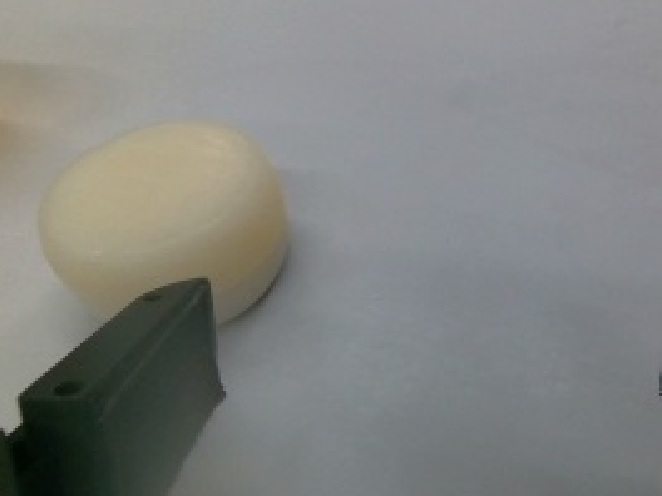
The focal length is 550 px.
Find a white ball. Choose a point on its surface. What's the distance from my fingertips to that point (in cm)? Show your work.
Where the fingertips would meet: at (435, 301), depth ≈ 11.2 cm
White ball: at (161, 214), depth ≈ 14.2 cm
Forward = object depth - fingertip depth = 14.2 - 11.2 = 3.0 cm
Right of the fingertips ≈ -6.9 cm
Down from the fingertips ≈ -2.1 cm
Total distance = √(forward² + right² + down²) = √(3.0² + (-6.9)² + (-2.1)²) = 7.8 cm
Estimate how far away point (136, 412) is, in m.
0.07
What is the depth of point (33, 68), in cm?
27.4
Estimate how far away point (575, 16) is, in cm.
27.6
